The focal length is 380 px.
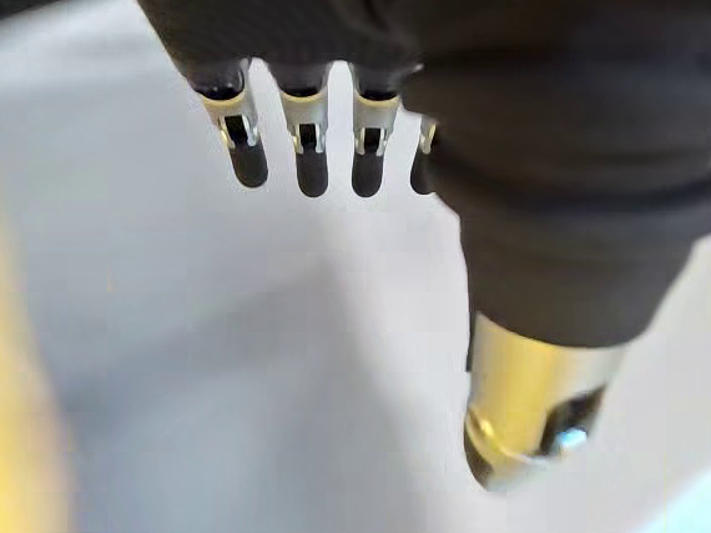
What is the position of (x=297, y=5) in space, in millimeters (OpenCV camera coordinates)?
(-10, -44, 66)

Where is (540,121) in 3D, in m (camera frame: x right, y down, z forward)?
(0.024, -0.019, 0.050)

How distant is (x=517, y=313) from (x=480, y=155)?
30 millimetres

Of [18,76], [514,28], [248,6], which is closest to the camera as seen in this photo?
[514,28]

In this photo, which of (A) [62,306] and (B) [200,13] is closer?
(B) [200,13]

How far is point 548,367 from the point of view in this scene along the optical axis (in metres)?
0.073

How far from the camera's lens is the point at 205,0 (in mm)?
68

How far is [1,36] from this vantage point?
28.6cm

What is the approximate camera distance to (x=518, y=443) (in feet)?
0.284

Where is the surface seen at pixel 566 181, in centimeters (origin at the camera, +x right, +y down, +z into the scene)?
(3.0, -1.2, 5.4)

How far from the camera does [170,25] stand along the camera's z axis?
0.247 feet

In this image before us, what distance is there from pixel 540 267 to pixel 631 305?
0.058 feet

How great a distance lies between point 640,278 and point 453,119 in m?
0.040

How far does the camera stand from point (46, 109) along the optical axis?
305 mm

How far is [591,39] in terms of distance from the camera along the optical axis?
0.147 ft

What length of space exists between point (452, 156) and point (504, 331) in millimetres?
35

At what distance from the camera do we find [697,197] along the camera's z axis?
0.055m

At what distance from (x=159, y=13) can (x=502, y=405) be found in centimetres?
10.6

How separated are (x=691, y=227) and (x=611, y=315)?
0.018 meters

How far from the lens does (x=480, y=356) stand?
0.271 feet

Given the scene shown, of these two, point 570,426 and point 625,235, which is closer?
point 625,235

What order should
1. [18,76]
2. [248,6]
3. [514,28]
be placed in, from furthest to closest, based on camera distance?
[18,76], [248,6], [514,28]

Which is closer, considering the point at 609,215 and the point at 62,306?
the point at 609,215
